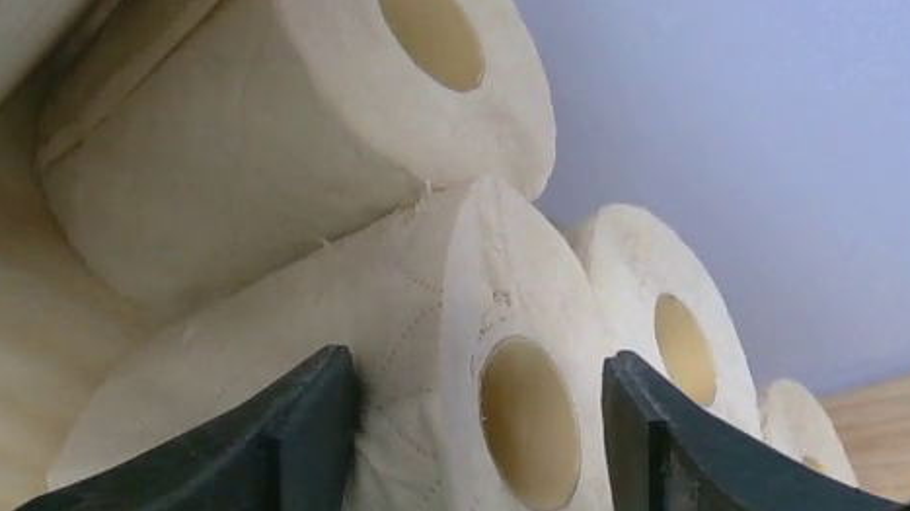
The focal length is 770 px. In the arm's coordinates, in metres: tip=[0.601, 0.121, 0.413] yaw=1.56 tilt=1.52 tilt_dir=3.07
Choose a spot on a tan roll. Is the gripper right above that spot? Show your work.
Tan roll: pixel (437, 453)
Spot straight below the gripper: (489, 359)
Error right in the picture ≈ -0.011 m
Error up in the picture ≈ -0.022 m
Picture right, in the arm's axes = (cos(yaw), sin(yaw)) = (cos(1.56), sin(1.56)) = (0.011, 1.000)
Picture up, in the arm's axes = (-sin(yaw), cos(yaw)) = (-1.000, 0.011)
Move = error right * picture right + error up * picture up = -0.011 * (0.011, 1.000) + (-0.022) * (-1.000, 0.011) = (0.022, -0.011) m
Target = tip + move = (0.601, 0.121) + (0.022, -0.011) = (0.623, 0.110) m
Length of the move = sqrt(0.022^2 + (-0.011)^2) = 0.025 m
Lined up (within 0.02 m)? 0.025 >= 0.02, so no
